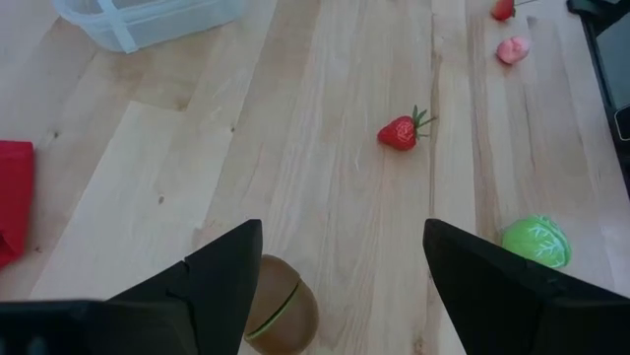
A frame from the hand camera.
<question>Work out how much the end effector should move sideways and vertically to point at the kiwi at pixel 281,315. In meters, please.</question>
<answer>Left by 0.032m and down by 0.086m</answer>
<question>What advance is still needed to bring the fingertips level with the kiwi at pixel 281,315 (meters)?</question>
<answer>0.056m</answer>
